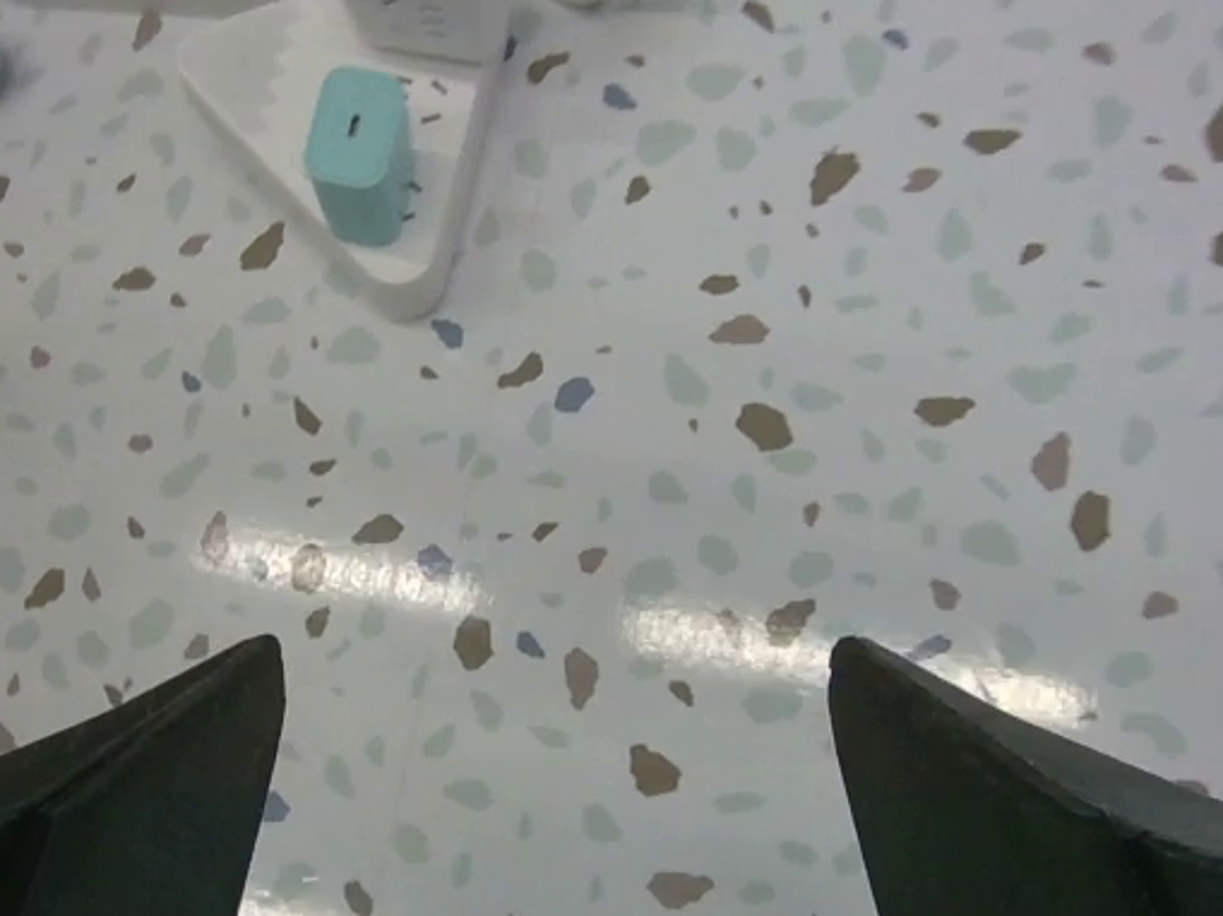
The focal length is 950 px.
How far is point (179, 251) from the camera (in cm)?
39.7
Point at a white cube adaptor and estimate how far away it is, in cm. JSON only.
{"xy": [416, 18], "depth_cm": 32.9}
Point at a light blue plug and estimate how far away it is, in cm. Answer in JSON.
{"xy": [359, 159], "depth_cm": 30.4}
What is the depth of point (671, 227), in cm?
36.3
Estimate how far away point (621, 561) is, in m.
0.339
